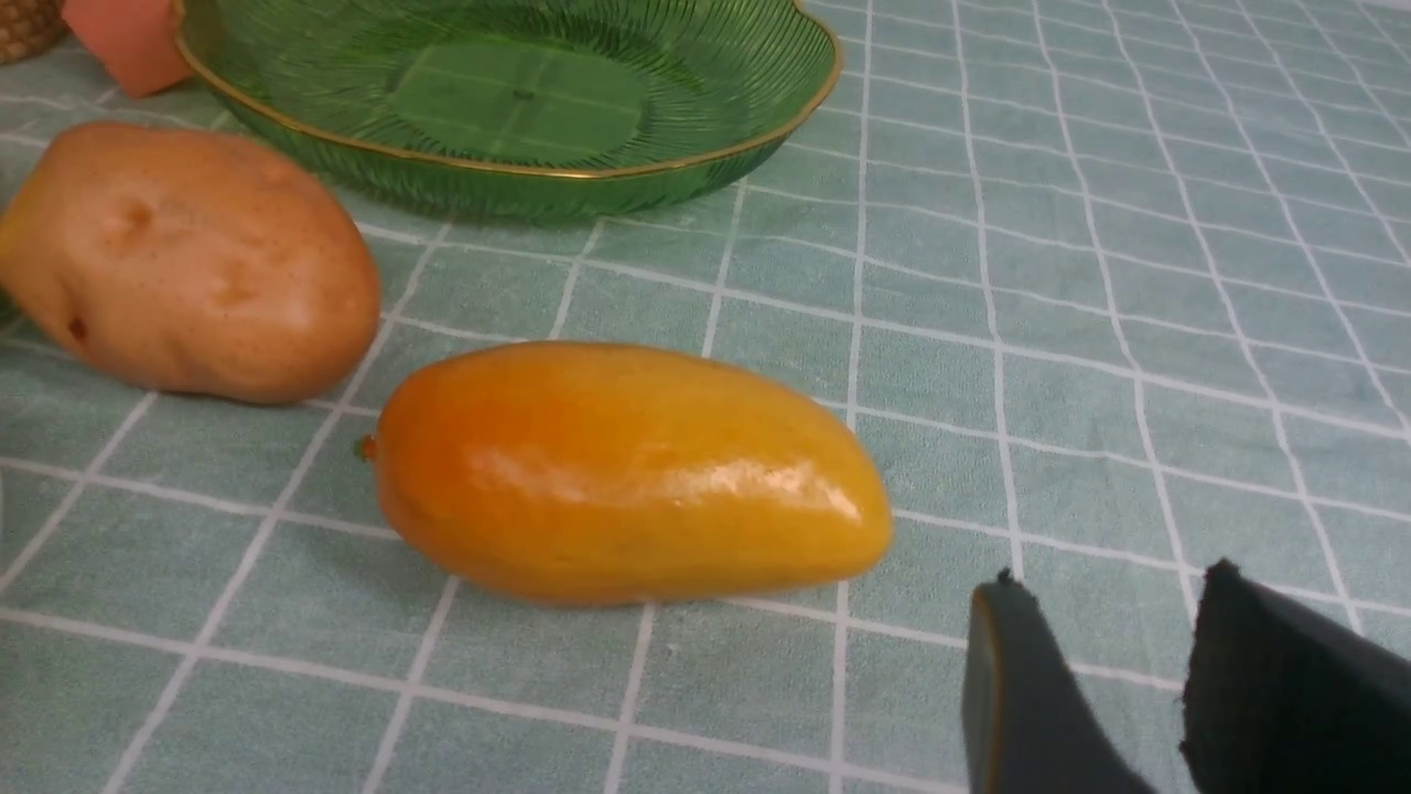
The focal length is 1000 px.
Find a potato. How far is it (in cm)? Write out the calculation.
Location: (189, 266)
Edges: (172, 390), (208, 131)
Apparent size = √((208 - 172)² + (390 - 131)²) = 261 px
Physical size ≈ 6.6 cm
Distance = focal length · physical size / apparent size = 1000 · 6.6 / 261 = 25.3 cm
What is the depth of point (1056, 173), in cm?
43.1
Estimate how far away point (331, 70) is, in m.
0.40
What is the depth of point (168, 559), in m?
0.23
